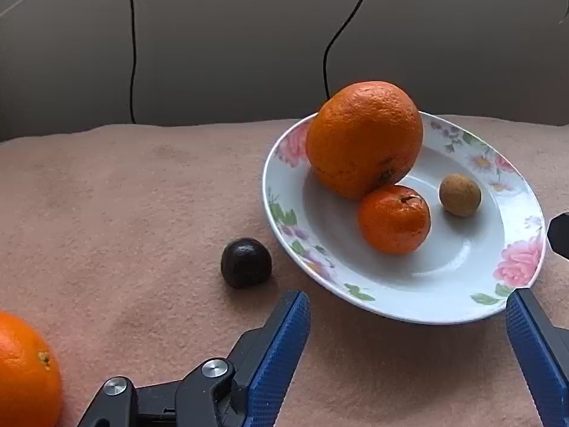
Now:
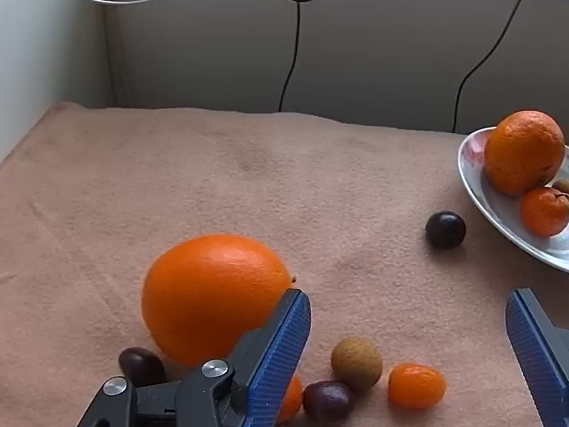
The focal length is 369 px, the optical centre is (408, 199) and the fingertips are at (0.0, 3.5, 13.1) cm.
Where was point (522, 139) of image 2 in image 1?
[343, 125]
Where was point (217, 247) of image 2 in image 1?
out of view
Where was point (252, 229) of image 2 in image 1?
[45, 283]
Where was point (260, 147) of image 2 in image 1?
[67, 176]
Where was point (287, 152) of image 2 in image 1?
[89, 179]
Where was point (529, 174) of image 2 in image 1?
[363, 172]
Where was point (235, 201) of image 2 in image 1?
[36, 249]
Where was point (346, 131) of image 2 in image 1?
[161, 138]
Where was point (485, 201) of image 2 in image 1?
[299, 218]
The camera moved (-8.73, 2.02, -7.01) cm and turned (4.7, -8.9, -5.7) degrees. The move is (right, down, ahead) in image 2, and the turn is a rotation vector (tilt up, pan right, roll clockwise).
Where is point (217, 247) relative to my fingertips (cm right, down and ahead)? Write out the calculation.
Match in image 1: out of view, so can't triangulate
Depth by eye ≈ 14.5 cm
Right of the camera ≈ -8.4 cm
Down from the camera ≈ 2.1 cm
From the fingertips = (right, down, depth) − fingertips = (-8.4, 2.1, 14.5) − (0.0, 3.5, 13.1) = (-8.4, -1.4, 1.4) cm
Between the fingers? no
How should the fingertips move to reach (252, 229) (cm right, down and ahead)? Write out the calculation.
Match in image 1: (45, 283)
Lens distortion: too large to triangulate
Depth by eye ≈ 22.3 cm
Right of the camera ≈ -10.1 cm
Down from the camera ≈ 1.9 cm
From the fingertips = (right, down, depth) − fingertips = (-10.1, 1.9, 22.3) − (0.0, 3.5, 13.1) = (-10.1, -1.6, 9.2) cm
Between the fingers? no
